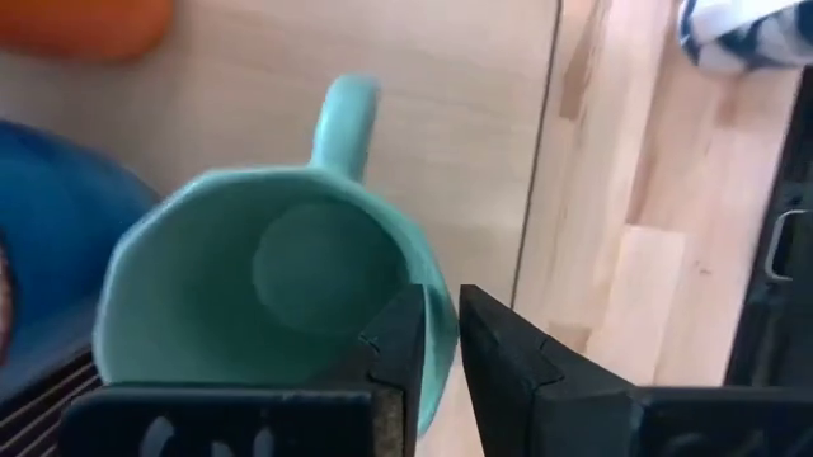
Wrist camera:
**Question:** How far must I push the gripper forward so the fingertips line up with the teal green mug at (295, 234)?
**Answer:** Approximately 5.5 cm.

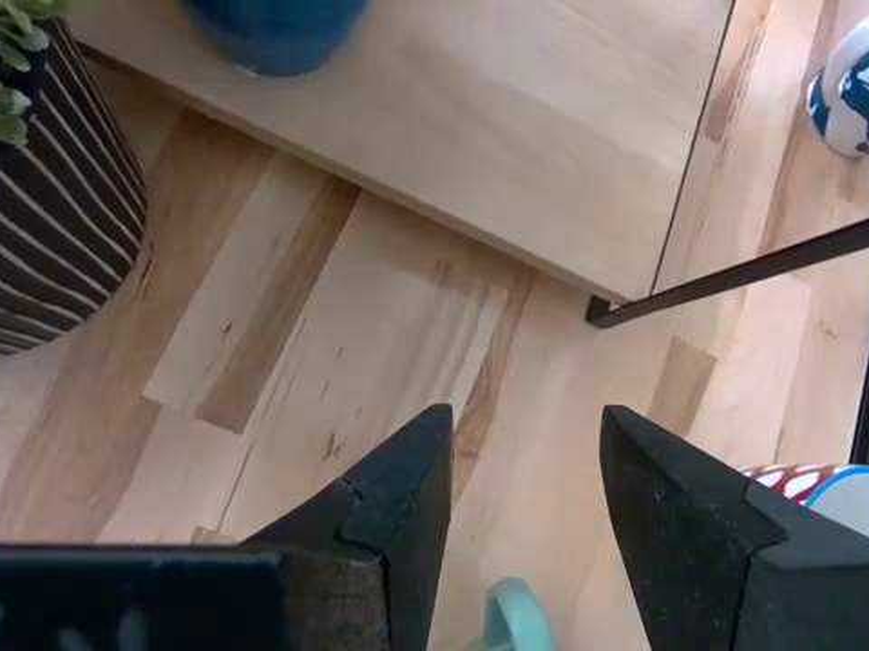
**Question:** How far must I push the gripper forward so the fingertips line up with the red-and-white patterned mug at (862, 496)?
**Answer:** Approximately 9.2 cm.

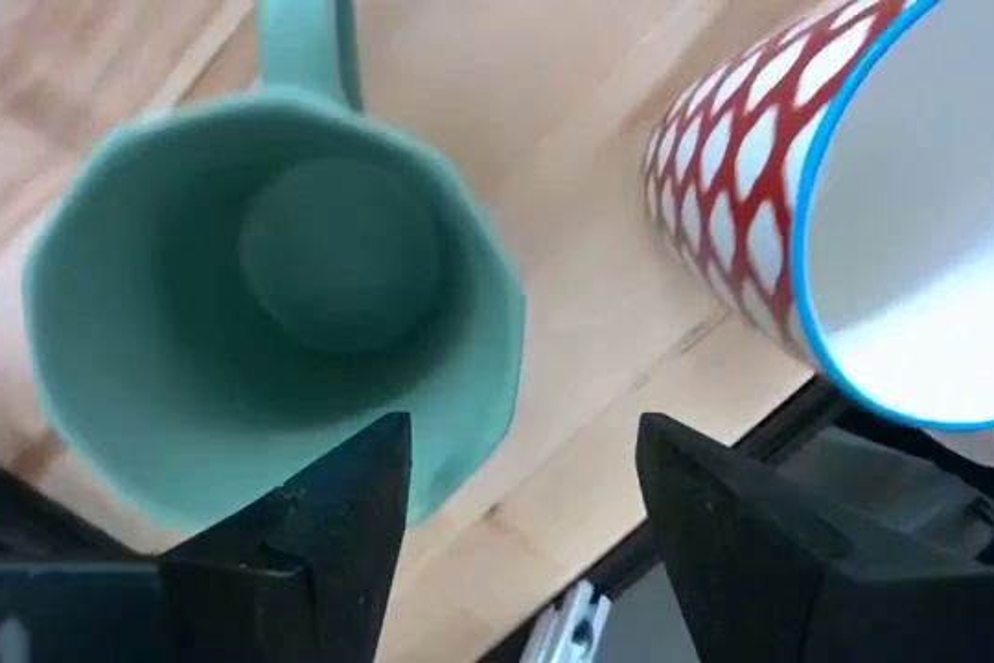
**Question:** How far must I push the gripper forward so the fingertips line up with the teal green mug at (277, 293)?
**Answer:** Approximately 9.6 cm.

